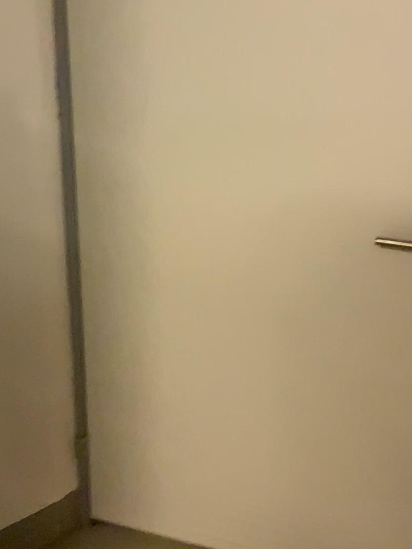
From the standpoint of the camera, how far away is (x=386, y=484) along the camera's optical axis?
2.09m

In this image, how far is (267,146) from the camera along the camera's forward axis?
75.4 inches

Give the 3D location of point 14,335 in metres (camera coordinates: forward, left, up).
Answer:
(2.17, 0.50, -0.16)

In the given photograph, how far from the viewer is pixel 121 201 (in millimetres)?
2112

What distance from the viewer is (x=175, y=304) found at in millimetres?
2150

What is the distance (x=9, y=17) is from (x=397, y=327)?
1181 millimetres

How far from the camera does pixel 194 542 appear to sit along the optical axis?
2371 mm

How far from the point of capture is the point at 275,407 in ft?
7.00

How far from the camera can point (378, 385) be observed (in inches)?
78.8

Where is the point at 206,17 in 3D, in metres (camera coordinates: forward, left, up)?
(1.87, 0.00, 0.60)

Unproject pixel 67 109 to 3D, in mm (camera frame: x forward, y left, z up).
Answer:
(2085, 356, 426)

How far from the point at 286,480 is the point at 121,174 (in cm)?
91

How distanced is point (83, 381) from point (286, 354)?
620mm

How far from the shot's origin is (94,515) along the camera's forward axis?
97.3 inches

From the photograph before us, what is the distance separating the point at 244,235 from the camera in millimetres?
2012

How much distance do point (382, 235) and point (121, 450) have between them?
1001 millimetres
